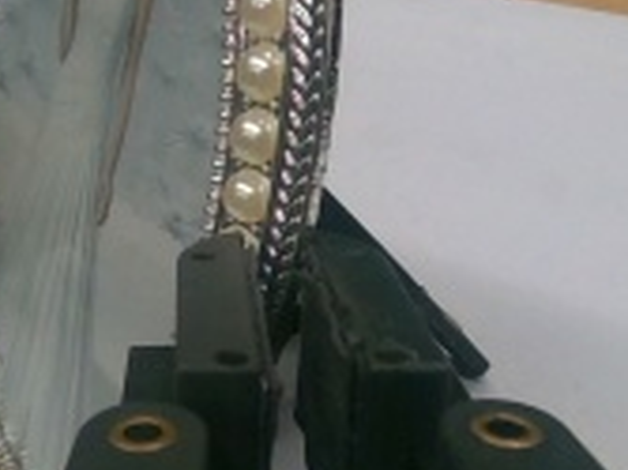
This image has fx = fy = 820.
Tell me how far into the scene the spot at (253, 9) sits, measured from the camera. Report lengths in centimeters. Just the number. 10.5
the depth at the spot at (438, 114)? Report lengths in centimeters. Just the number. 32.8
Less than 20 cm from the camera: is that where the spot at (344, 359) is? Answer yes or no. Yes.
